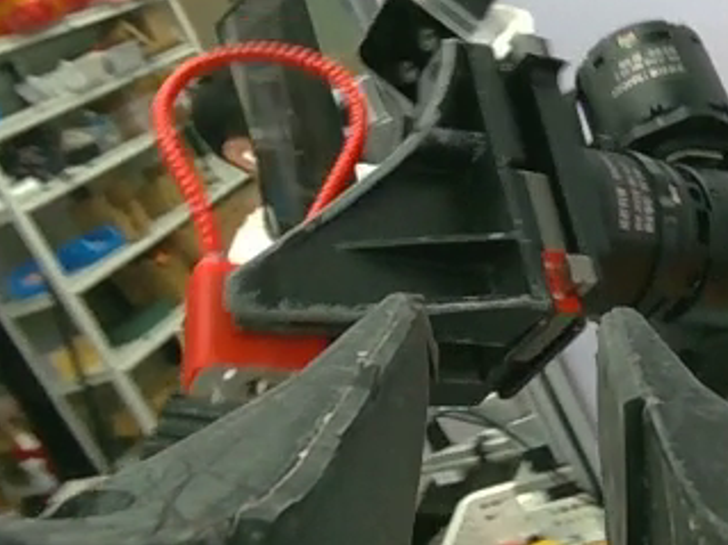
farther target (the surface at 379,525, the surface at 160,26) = The surface at 160,26.
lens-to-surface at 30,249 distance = 458.7 centimetres.
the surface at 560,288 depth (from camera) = 26.1 centimetres.
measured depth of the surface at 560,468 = 111.5 centimetres.
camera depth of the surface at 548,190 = 27.9 centimetres.
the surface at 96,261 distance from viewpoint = 474.4 centimetres.
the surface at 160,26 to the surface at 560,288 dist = 506.3 centimetres.
